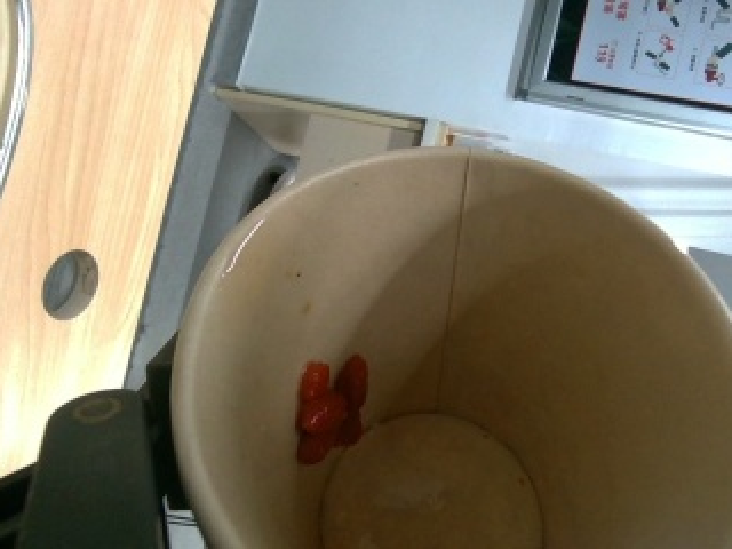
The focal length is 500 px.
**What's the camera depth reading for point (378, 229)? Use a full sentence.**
Measured from the camera, point (378, 229) is 10 cm away.

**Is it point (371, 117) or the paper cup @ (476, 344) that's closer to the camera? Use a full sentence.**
Of the paper cup @ (476, 344) and point (371, 117), the one nearer the lens is the paper cup @ (476, 344).

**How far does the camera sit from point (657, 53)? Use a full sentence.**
The estimated depth of point (657, 53) from the camera is 133 cm.

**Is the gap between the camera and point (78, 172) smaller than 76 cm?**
Yes.

